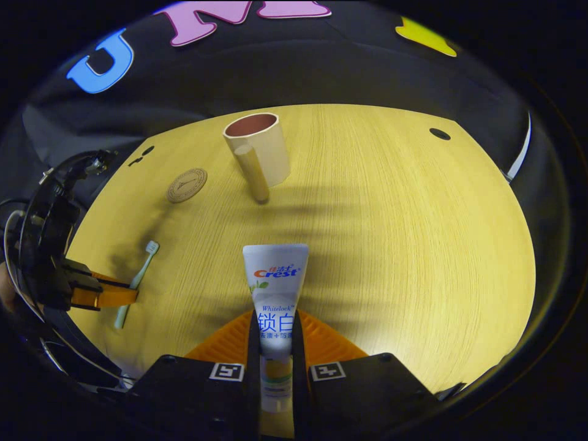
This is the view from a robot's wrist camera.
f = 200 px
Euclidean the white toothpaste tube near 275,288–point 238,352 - 2.5 inches
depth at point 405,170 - 10.9 inches
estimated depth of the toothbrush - 8.7 inches
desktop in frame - yes
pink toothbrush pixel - pink toothbrush not found
